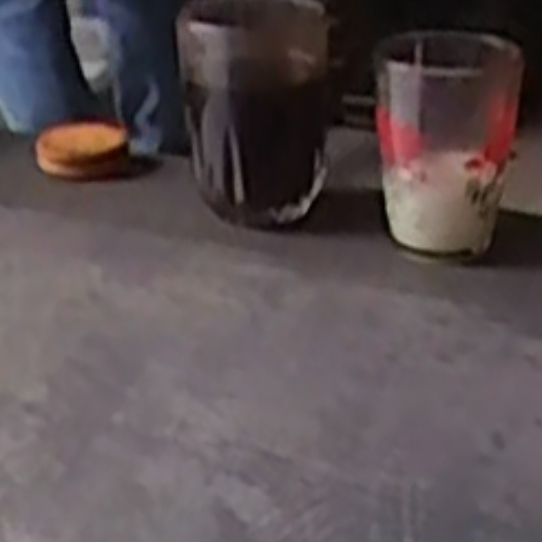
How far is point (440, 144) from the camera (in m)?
0.662
